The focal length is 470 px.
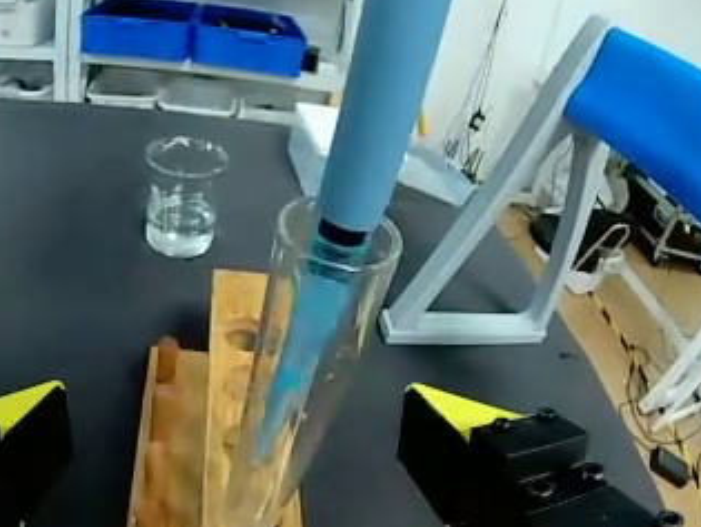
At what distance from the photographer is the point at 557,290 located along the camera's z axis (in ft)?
1.25

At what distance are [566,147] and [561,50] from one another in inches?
23.51

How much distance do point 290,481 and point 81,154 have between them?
18.66 inches

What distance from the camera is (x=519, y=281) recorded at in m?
0.49

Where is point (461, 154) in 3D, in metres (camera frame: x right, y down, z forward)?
(0.674, -0.620, 2.673)

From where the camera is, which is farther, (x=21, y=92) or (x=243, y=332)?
(x=21, y=92)

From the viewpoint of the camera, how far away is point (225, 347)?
203 millimetres

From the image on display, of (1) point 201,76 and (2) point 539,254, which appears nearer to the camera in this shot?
(1) point 201,76

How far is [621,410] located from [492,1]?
203.6cm

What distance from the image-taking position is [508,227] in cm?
243.1

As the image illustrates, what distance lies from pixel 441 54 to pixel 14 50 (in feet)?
6.70

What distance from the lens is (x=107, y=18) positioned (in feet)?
4.32

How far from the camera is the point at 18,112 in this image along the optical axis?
495mm

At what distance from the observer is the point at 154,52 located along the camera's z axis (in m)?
1.46

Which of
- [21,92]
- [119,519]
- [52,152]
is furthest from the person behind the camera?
[21,92]

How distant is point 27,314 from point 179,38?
1.49m

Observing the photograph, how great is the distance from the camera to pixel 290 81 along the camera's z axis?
1.66 m

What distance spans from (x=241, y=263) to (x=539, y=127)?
10.09 inches

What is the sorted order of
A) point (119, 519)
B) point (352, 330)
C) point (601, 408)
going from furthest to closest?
point (601, 408) → point (119, 519) → point (352, 330)

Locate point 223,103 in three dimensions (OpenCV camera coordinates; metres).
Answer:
(-0.533, -0.696, 1.895)

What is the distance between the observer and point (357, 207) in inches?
2.65

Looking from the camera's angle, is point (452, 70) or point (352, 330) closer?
point (352, 330)

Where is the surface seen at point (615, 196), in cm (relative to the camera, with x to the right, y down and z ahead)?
(173.1, -37.4, 265.3)
